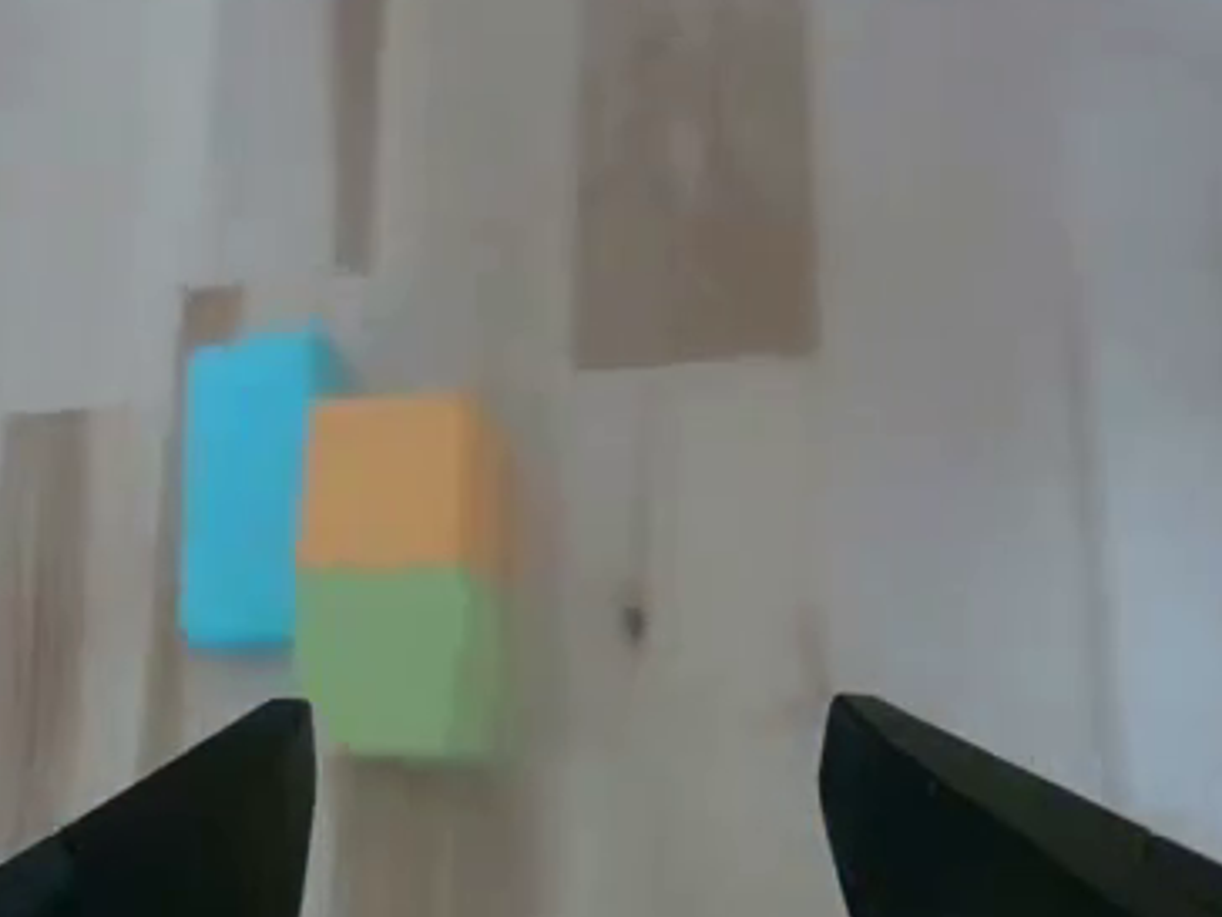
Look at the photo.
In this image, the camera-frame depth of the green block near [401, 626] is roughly 178 millimeters.
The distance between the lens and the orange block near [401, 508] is 183 millimeters.
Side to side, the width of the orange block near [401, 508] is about 35 millimeters.
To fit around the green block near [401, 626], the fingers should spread 35 millimeters.
